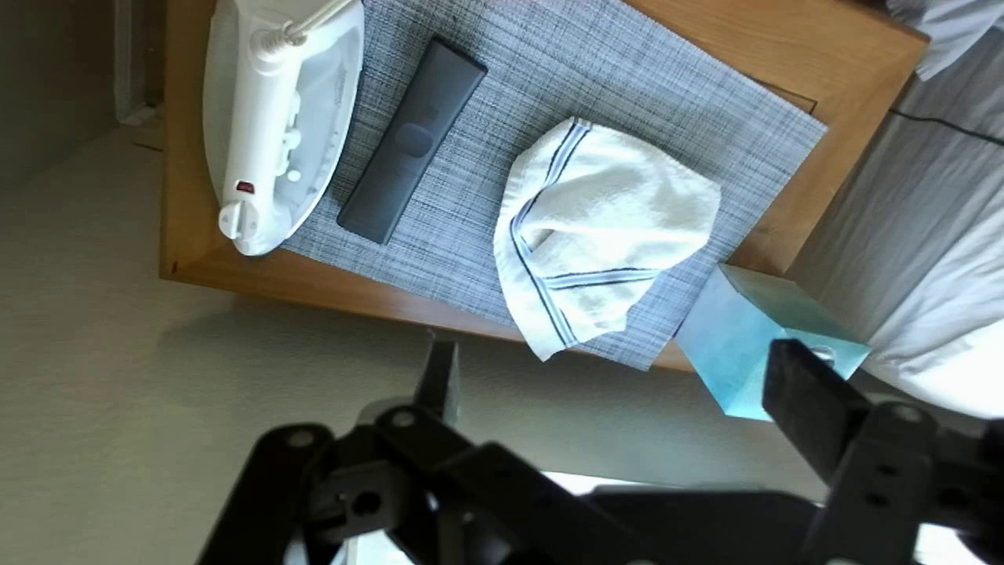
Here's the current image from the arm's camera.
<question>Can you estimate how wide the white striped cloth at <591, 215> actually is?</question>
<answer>0.219 m</answer>
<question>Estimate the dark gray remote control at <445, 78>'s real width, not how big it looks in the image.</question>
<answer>0.044 m</answer>
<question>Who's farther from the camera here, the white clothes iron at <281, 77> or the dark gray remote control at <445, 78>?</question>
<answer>The dark gray remote control</answer>
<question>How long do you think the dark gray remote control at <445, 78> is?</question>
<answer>0.187 m</answer>
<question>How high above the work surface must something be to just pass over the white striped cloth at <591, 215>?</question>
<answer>0.042 m</answer>
